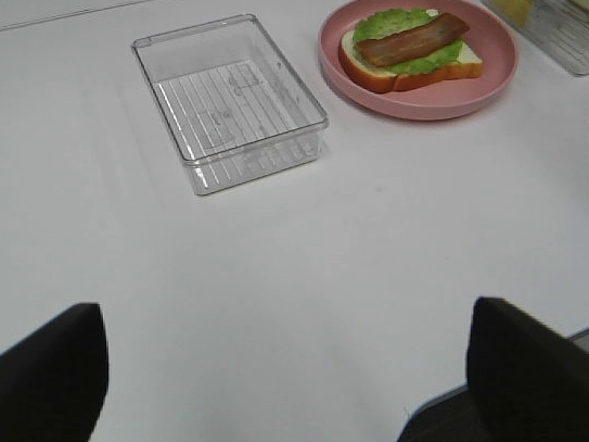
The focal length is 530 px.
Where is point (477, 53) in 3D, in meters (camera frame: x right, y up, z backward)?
(0.202, 0.184, -0.589)

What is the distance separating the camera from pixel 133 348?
14.97 inches

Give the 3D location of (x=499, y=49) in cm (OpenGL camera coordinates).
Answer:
(22.1, 18.5, -57.6)

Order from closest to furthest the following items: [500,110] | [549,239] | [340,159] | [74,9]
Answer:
[549,239], [340,159], [500,110], [74,9]

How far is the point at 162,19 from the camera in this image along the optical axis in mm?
643

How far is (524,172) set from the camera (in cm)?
49.3

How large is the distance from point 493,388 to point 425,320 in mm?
293

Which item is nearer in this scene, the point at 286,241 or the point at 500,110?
the point at 286,241

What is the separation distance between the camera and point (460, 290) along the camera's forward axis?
414mm

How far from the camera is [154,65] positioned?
1.818ft

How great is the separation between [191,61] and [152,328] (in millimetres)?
307

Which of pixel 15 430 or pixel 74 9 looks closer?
pixel 15 430

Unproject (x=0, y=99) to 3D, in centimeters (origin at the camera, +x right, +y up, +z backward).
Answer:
(-30.2, 12.5, -54.5)

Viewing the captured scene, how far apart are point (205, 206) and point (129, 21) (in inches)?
12.41

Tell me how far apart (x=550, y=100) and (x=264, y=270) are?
1.177 ft

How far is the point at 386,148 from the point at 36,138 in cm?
33.6

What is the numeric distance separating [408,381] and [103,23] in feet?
1.748

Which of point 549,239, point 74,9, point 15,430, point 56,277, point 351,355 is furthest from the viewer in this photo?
point 74,9

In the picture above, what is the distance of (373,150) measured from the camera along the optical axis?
0.508 metres

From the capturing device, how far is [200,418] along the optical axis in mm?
352

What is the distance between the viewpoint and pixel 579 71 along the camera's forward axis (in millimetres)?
582

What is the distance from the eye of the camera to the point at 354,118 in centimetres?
53.6

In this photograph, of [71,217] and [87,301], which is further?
[71,217]
